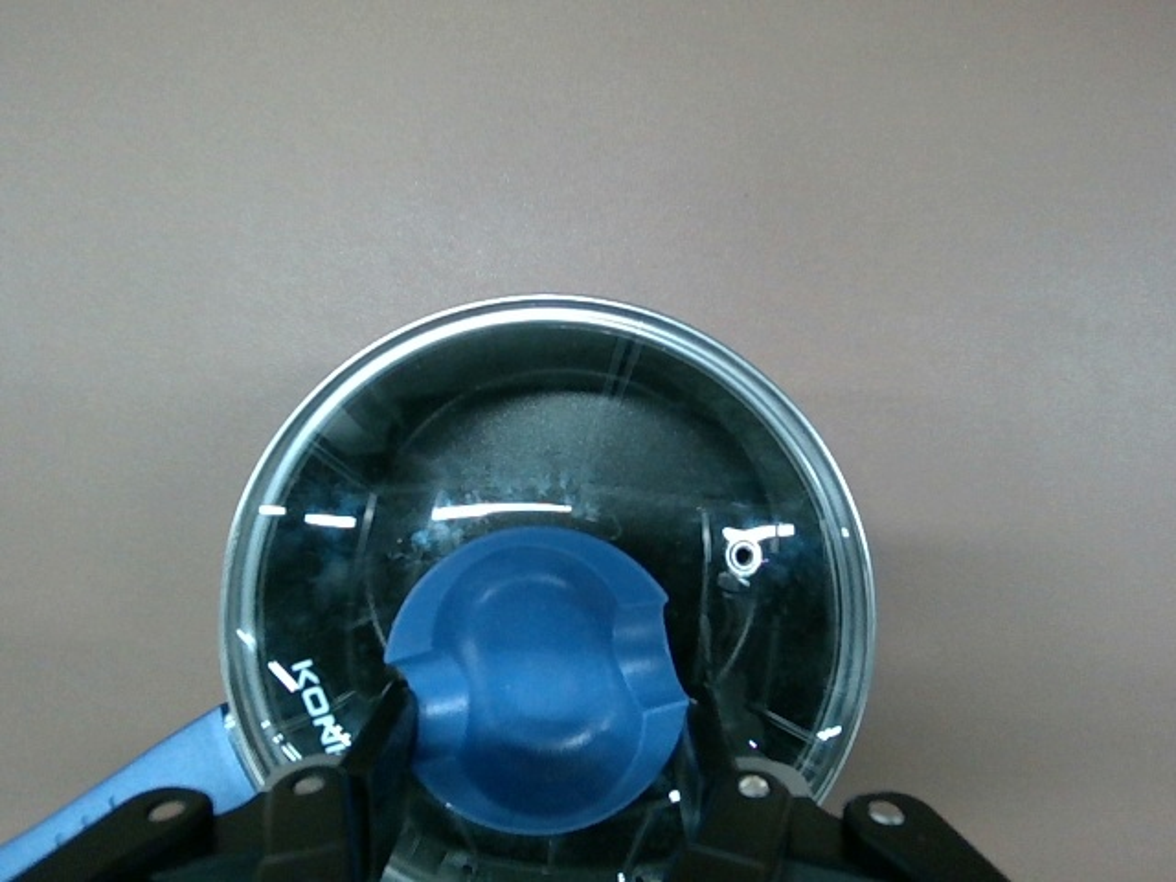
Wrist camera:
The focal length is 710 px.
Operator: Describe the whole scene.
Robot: A dark pan covered by a clear glass lid sits on a plain greyish-brown surface, with its blue handle reaching toward the lower left. The lid has a blue knob, a small metal-ringed vent hole and some white lettering near its edge. Two black gripper fingers come in from the bottom, one on each side of the knob.
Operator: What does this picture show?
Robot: A black two-fingered gripper is at the blue knob of a round glass lid on a pan with a blue handle.
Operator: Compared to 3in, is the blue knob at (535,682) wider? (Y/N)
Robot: N.
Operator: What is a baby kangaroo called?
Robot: A joey
